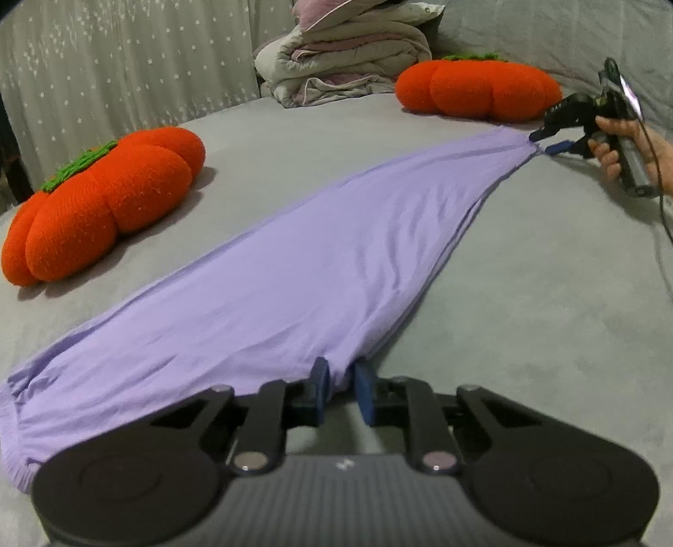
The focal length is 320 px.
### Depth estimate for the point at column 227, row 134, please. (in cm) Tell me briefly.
Maybe 69.6 centimeters.

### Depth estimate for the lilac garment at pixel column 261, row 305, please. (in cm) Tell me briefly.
Maybe 20.7 centimeters.

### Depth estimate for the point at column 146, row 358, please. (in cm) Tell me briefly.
Maybe 17.8 centimeters.

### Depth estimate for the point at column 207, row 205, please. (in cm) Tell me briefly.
Maybe 36.7 centimeters.

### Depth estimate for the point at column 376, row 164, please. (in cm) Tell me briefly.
Maybe 37.4 centimeters.

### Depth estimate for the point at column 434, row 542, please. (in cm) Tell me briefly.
Maybe 3.6 centimeters.

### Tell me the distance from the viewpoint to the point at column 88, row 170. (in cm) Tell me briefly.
The camera is 31.8 centimeters from the point at column 88, row 170.

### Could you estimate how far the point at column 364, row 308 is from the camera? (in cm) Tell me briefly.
Looks like 19.4 centimeters.

